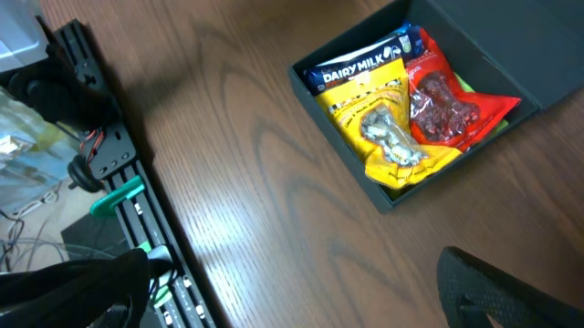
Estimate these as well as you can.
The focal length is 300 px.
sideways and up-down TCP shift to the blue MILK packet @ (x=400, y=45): 13 cm right and 5 cm up
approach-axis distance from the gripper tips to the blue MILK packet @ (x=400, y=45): 30 cm
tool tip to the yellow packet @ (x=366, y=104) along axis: 25 cm
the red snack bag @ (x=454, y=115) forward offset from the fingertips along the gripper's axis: 24 cm
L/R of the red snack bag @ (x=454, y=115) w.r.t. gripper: Right
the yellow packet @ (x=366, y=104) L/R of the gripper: Right
